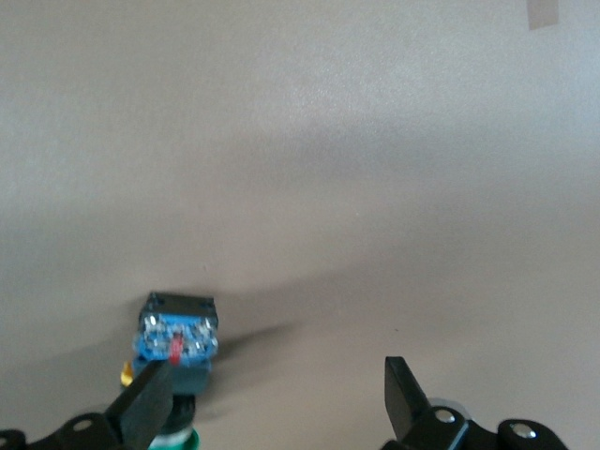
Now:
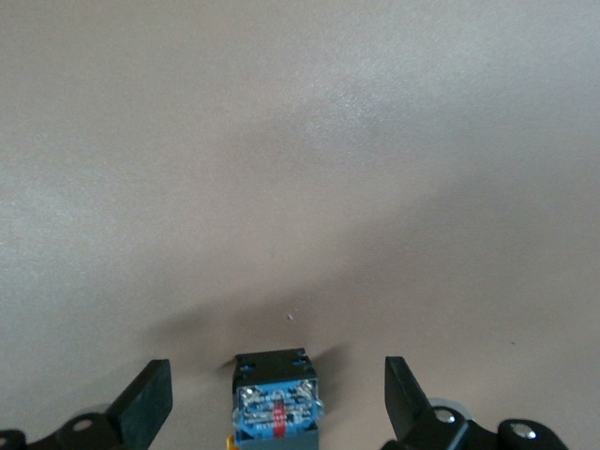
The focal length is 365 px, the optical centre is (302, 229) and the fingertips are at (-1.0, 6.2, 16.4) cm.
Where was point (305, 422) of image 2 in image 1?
[198, 357]
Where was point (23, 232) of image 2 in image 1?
out of view
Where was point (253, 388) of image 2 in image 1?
[157, 317]
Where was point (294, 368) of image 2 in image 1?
[199, 309]
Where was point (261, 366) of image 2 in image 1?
[169, 302]
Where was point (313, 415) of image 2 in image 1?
[207, 353]
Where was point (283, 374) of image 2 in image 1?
[187, 310]
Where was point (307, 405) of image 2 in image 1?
[204, 343]
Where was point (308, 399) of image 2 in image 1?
[206, 338]
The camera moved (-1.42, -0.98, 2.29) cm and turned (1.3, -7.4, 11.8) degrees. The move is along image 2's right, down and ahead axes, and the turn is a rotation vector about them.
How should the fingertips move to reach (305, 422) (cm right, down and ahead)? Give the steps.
Match in image 1: (198, 357)
Lens distortion: small
With the camera's turn undone = (198, 357) rotated by (-1.3, 7.4, -11.8) degrees = (275, 377)
Parallax in y = 377 - 422 = -45 px
Pixels from centre = 377 - 229 = 148 px
Depth = (focal length × move down - pixels from centre × move ahead) / parallax = (365 × (-0.98) - 148 × 2.29) / (-45) = (-357.7 - 338.92) / (-45) = -696.62 / (-45) = 15.5 cm
Right of the camera = (x - centre x) × depth / focal length = (305 - 302) × 15.5 / 365 = 0.1 cm
Down from the camera = (y - centre y) × depth / focal length = (422 - 229) × 15.5 / 365 = 8.2 cm
Offset = (right, down, depth) - fingertips = (0.1, 8.2, 15.5) - (-1.0, 6.2, 16.4) = (1.1, 2.0, -0.9) cm
Between the fingers? no
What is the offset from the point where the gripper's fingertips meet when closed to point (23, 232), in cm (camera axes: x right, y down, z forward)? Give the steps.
Match in image 1: out of view, so can't triangulate
Depth ≈ 14.5 cm
Right of the camera = (x - centre x) × depth / focal length = (23 - 302) × 14.5 / 365 = -11.1 cm
Down from the camera = (y - centre y) × depth / focal length = (232 - 229) × 14.5 / 365 = 0.1 cm
Offset = (right, down, depth) - fingertips = (-11.1, 0.1, 14.5) - (-1.0, 6.2, 16.4) = (-10.1, -6.1, -1.9) cm
Between the fingers? no
